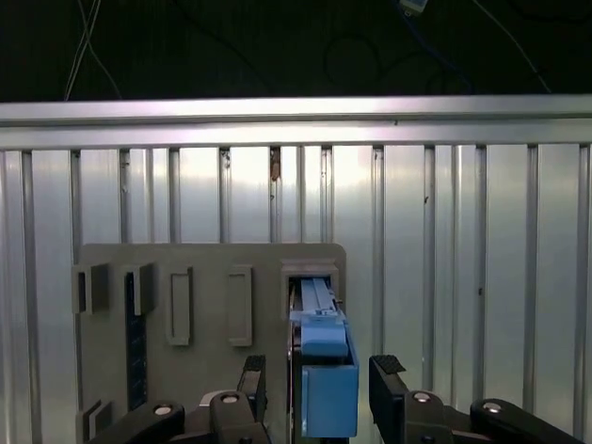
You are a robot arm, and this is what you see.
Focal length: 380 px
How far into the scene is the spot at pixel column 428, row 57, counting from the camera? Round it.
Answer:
roughly 110 centimeters
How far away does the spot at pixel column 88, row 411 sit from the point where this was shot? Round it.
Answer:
roughly 28 centimeters
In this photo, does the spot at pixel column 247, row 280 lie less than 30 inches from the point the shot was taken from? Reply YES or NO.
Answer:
YES
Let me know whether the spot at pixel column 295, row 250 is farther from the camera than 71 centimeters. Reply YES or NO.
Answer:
NO
